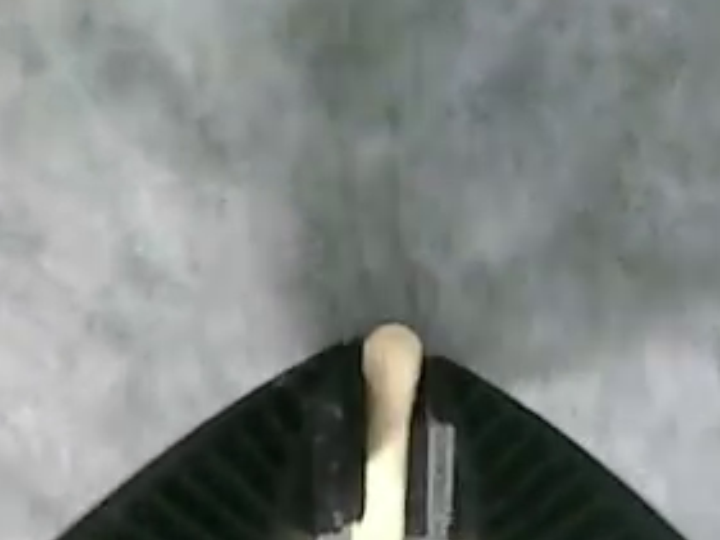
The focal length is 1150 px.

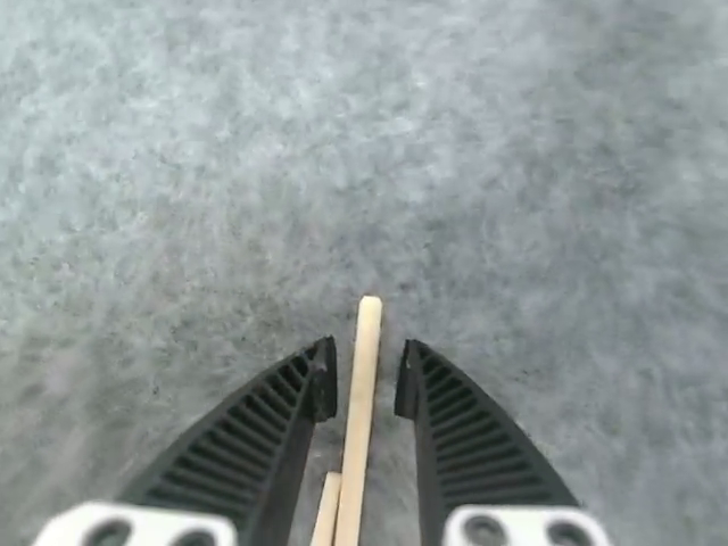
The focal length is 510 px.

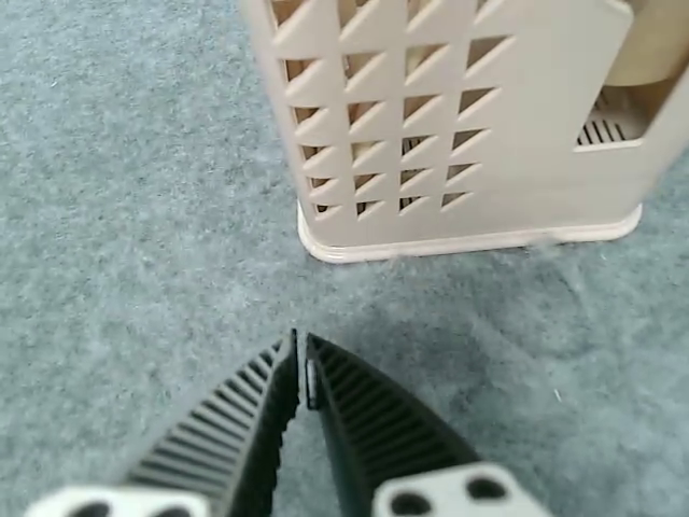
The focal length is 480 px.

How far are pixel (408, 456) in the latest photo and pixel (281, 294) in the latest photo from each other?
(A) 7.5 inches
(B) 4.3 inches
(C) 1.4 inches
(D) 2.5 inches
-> B
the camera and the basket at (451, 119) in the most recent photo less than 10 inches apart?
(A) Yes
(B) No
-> A
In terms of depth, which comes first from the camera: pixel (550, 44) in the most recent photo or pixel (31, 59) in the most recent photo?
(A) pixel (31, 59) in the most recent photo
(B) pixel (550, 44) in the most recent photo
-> B
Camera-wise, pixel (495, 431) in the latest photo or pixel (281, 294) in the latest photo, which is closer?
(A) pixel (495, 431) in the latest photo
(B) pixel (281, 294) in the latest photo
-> A
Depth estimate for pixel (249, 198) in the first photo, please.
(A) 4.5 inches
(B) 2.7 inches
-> A
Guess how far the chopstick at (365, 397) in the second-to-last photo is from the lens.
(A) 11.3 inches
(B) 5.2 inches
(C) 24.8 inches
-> B
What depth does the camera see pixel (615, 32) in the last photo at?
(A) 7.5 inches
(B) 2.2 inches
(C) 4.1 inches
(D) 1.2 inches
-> C
